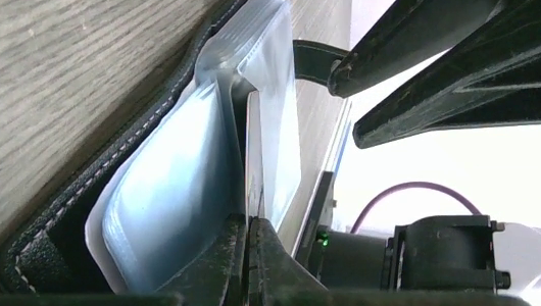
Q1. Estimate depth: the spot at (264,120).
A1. About 6.3 in

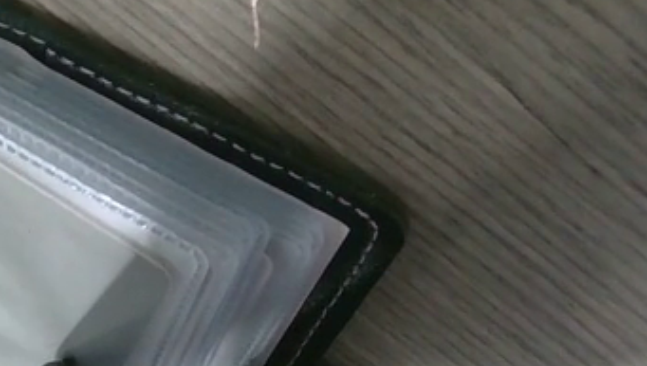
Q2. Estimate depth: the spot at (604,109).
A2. About 4.0 in

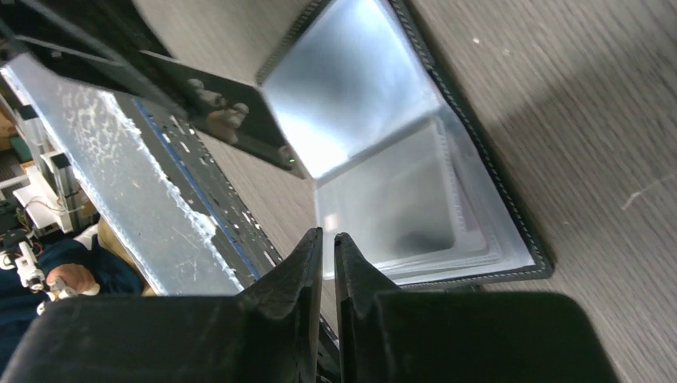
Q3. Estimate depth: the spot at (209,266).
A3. About 16.7 in

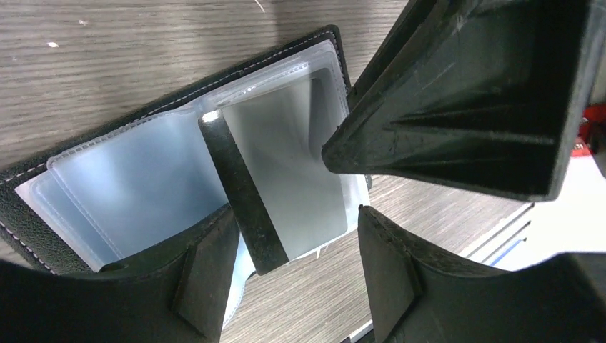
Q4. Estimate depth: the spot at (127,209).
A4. About 4.7 in

